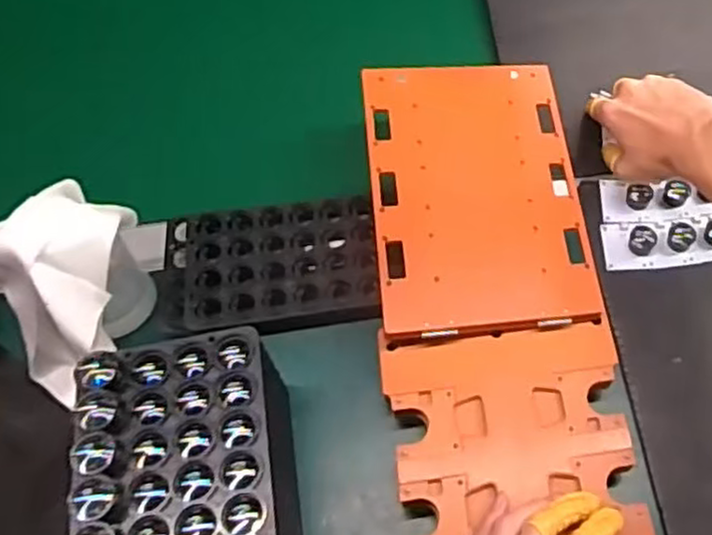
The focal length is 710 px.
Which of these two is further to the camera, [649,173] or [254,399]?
[649,173]

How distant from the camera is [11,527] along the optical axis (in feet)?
1.675

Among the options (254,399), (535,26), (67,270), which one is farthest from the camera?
(535,26)

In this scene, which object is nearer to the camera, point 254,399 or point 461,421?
point 254,399

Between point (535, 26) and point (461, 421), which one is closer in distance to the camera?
point (461, 421)

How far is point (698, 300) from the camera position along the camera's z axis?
53.5 centimetres

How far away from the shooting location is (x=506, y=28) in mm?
693

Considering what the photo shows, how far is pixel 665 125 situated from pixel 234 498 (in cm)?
37.9

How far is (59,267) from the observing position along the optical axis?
0.489 metres

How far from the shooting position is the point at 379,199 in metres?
0.541

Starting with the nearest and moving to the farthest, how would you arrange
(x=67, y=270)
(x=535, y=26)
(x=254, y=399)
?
(x=254, y=399), (x=67, y=270), (x=535, y=26)

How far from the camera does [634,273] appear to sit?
548 mm

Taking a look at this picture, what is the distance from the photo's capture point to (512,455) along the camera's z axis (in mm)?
474

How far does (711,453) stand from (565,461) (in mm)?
122

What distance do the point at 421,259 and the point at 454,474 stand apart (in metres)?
0.151

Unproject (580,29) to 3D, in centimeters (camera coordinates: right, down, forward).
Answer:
(23.2, -24.6, 69.3)

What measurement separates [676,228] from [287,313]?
316 millimetres

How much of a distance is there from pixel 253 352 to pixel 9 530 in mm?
195

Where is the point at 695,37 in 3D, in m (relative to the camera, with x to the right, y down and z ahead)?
(0.350, -0.238, 0.671)

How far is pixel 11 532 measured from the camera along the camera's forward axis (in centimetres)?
50.9

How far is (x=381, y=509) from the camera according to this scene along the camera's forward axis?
49.9 cm

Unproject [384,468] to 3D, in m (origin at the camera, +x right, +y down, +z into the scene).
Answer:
(0.025, 0.141, 0.517)

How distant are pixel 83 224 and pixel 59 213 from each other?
0.055ft
